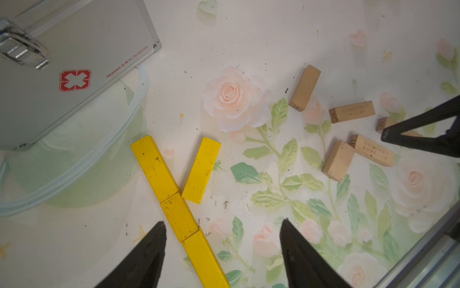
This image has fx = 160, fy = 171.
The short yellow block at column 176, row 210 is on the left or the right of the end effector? I'd say left.
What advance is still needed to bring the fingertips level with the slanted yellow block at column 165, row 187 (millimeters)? Approximately 117 mm.
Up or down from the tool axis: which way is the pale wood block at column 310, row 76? In the tool frame, pointing straight at the pale wood block at column 310, row 76 requires the gripper to move up.
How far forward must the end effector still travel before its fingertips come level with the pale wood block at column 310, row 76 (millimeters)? Looks like 238 mm.
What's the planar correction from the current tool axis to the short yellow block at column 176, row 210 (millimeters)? In the end effector's frame, pointing the fingers straight at the short yellow block at column 176, row 210 calls for a shift of 70 mm to the left and 102 mm down.
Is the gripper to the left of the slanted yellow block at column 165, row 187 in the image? No.
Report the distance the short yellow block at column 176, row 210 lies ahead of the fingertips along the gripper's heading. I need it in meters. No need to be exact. Approx. 0.10 m.
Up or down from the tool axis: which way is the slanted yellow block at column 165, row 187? To aim directly at the slanted yellow block at column 165, row 187, the end effector must shift, in its own frame, down.
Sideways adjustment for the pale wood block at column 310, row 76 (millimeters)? 152 mm to the right to line up with the pale wood block at column 310, row 76.
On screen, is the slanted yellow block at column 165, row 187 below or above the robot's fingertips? The slanted yellow block at column 165, row 187 appears above the robot's fingertips in the picture.
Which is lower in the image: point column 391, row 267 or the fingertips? Point column 391, row 267 is lower in the image.
